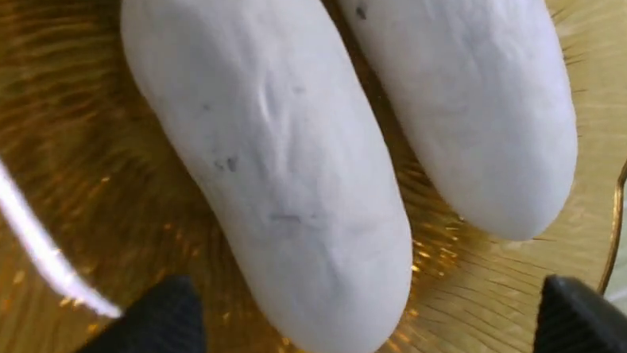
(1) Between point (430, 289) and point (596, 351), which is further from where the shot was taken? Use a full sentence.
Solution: Between point (596, 351) and point (430, 289), the greater distance from the camera belongs to point (430, 289).
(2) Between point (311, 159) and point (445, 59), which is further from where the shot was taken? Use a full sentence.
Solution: Between point (445, 59) and point (311, 159), the greater distance from the camera belongs to point (445, 59).
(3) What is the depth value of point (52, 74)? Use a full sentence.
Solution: Along the camera's viewing axis, point (52, 74) is 19.2 centimeters out.
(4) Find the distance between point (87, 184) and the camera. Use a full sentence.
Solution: Along the camera's viewing axis, point (87, 184) is 19.8 centimeters out.
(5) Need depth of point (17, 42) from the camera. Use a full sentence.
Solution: The distance from the camera to point (17, 42) is 18.8 centimeters.
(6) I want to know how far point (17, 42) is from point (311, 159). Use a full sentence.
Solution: Going straight from point (17, 42) to point (311, 159) covers 8.1 centimeters.
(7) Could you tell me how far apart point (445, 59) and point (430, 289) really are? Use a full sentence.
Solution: The segment joining point (445, 59) and point (430, 289) has a length of 8.4 centimeters.
